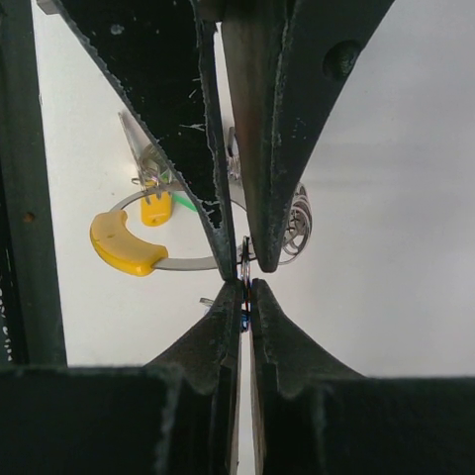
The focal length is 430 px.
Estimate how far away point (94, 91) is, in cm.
28.2
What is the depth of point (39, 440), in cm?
3.0
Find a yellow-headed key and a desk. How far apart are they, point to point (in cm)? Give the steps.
Yellow-headed key: pixel (157, 209), depth ≈ 31.9 cm
Desk: pixel (471, 198), depth ≈ 38.0 cm
Offset across the image ≈ 26.8 cm
Depth offset = 38.0 - 31.9 = 6.1 cm
Total distance = √(offset across the image² + depth offset²) = √(26.8² + 6.1²) = 27.5 cm
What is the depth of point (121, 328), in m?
0.353
